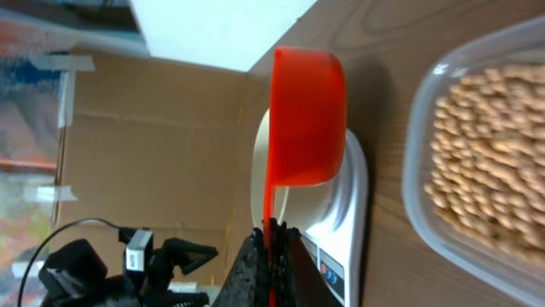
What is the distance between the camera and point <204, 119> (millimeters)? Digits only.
1146
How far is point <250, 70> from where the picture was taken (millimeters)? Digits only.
1078
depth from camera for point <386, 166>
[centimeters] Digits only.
33.6
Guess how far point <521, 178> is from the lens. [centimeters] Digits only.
15.4
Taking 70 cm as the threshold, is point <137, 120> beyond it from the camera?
yes
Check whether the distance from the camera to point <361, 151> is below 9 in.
no
